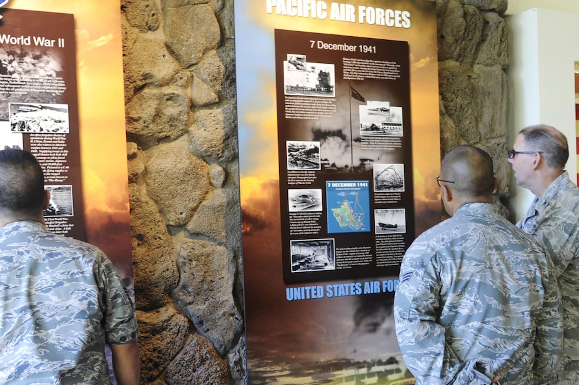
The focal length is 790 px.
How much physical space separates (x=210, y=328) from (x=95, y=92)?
1072 millimetres

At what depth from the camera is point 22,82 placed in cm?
324

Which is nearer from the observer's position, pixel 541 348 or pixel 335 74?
pixel 541 348

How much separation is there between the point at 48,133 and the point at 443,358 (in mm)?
1794

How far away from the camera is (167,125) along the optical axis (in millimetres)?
3480

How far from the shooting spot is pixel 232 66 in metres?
3.59

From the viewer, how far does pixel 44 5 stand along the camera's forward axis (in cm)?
328

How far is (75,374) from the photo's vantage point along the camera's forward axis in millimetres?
2534

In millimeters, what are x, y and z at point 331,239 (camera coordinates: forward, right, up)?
(3662, 198, -220)

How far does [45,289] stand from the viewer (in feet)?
8.30

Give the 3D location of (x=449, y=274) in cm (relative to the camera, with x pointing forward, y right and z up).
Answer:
(242, 50, -25)

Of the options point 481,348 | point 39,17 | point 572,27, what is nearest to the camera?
point 481,348

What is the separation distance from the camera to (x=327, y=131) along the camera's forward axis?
3699 mm

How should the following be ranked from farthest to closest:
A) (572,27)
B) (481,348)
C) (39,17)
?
(572,27), (39,17), (481,348)

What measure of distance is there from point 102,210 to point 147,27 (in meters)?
0.79

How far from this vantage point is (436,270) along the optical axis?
2.43 m

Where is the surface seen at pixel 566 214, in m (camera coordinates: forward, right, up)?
(2.98, 1.08, -0.08)

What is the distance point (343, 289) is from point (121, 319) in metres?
1.28

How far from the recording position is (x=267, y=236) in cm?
354

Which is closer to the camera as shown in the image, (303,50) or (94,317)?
(94,317)

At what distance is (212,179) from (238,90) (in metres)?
0.40

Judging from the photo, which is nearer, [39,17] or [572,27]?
[39,17]

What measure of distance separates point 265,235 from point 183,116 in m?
0.61
